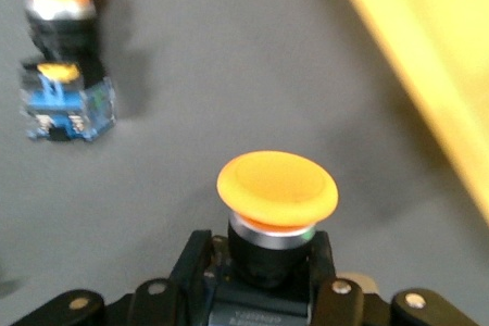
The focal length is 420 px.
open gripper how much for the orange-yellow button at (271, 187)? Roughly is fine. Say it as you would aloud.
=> four centimetres
